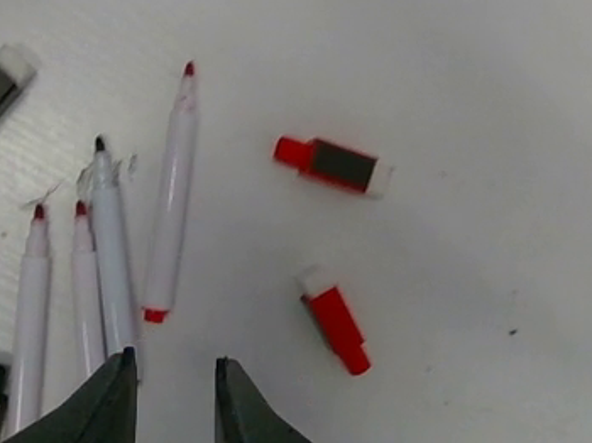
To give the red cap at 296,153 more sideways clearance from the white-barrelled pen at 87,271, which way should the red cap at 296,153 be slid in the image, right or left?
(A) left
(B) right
B
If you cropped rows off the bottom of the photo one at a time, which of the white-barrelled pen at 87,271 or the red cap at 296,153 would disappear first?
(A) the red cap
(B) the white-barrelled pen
B
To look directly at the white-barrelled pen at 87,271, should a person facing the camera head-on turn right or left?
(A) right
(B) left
A
